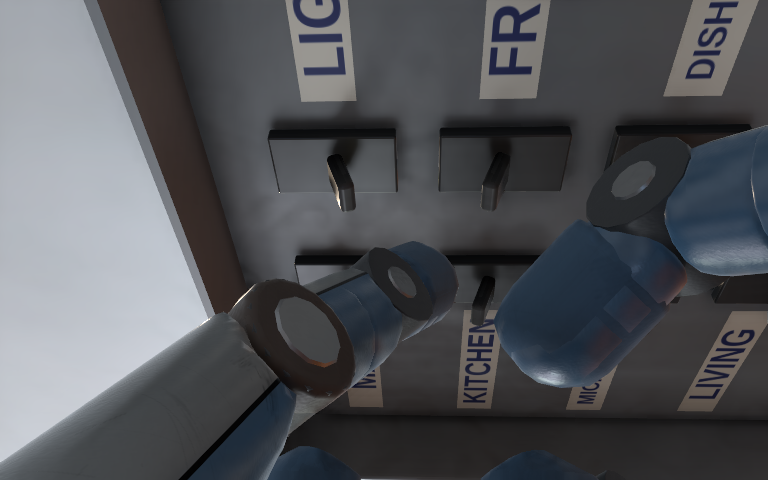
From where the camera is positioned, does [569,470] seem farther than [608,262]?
Yes

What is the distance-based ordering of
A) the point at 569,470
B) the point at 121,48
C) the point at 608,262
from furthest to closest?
1. the point at 121,48
2. the point at 569,470
3. the point at 608,262

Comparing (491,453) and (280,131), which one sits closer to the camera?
(280,131)

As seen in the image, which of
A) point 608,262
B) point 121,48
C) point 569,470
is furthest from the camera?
point 121,48

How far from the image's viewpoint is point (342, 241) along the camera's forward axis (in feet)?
0.947

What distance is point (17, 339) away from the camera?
1.339ft

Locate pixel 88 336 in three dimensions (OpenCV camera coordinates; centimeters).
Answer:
(-18.3, 6.0, 40.3)

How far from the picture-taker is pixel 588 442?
0.380m

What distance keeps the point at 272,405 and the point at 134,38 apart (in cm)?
14.6

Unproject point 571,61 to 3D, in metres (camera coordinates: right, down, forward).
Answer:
(0.063, -0.060, 0.220)

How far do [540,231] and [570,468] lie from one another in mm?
151

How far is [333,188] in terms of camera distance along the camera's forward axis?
0.245 metres

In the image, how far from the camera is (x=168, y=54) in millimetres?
218

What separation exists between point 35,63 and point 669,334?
0.316 metres

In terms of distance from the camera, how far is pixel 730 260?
95 mm

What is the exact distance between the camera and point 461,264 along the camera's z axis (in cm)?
28.8

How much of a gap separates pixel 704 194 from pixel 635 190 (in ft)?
0.042

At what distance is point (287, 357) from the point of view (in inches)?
3.71

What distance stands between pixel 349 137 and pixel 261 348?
6.16 inches

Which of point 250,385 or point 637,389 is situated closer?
point 250,385

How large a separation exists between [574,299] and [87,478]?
0.074 m

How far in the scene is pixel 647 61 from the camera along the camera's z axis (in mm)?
219

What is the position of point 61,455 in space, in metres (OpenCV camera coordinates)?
(-0.032, 0.021, 0.064)
